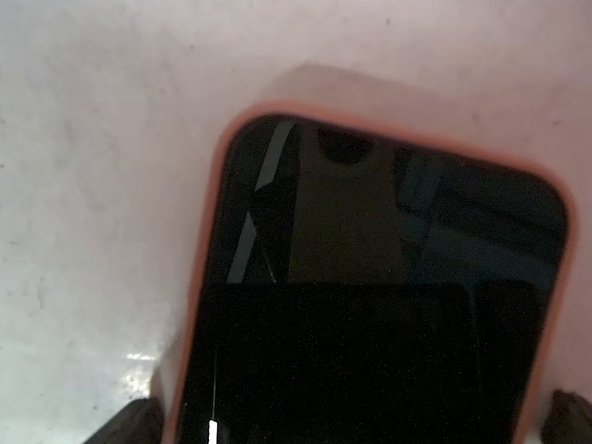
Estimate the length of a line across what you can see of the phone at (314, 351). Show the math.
Real span ≈ 8.0 cm
Edges: (186, 327), (535, 393)
Span in pixels = sqrt((535 - 186)^2 + (393 - 327)^2) = 355 px
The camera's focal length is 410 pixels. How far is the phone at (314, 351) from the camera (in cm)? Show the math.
Depth = focal length * real span / span in pixels = 410 * 8.0 / 355 = 9.2 cm
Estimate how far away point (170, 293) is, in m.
0.10
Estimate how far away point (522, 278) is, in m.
0.09
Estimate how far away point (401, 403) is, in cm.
9.3
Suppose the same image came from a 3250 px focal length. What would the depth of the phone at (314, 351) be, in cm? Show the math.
Depth = focal length * real span / span in pixels = 3250 * 8.0 / 355 = 73.2 cm
